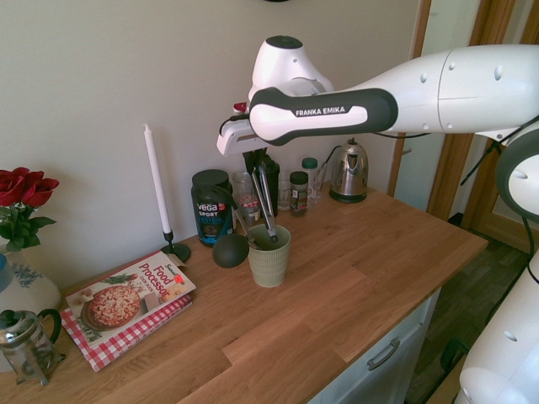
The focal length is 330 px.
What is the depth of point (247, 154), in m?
0.82
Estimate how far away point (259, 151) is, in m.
0.81
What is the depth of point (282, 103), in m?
0.53
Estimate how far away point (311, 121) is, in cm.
51.6
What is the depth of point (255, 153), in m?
0.81
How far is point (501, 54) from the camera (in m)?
0.38
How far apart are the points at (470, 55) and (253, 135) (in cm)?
44.3
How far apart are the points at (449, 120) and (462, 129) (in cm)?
2.2
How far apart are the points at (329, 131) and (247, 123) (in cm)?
26.1
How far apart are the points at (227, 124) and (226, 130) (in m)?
0.01
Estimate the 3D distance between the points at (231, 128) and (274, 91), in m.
0.17
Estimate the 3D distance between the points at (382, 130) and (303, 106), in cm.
12.3
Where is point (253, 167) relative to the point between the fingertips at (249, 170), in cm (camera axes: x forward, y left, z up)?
-2.0, -1.0, 0.7
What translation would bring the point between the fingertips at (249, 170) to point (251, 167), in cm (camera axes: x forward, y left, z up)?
-2.8, -0.6, 0.6
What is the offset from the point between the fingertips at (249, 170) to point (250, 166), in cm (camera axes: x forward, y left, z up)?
-3.2, -0.4, 0.8
